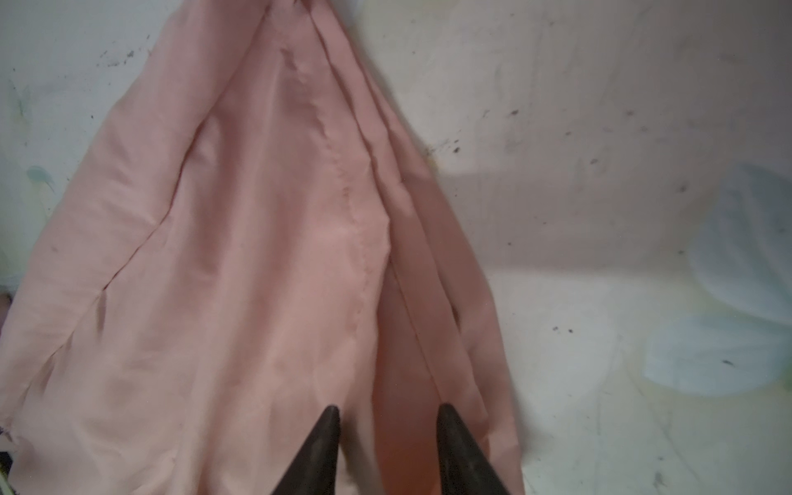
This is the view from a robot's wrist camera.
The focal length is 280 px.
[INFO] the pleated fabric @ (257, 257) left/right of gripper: Left
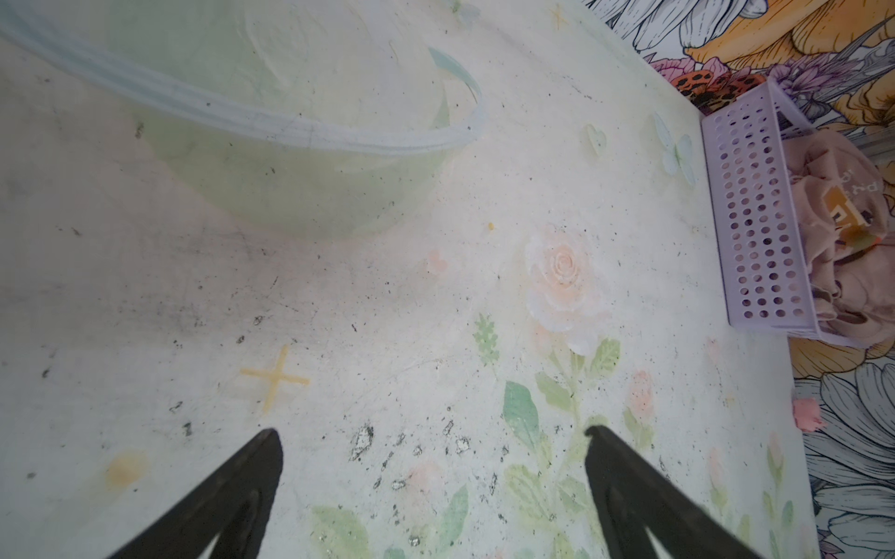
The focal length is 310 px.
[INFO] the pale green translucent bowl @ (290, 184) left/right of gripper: Left
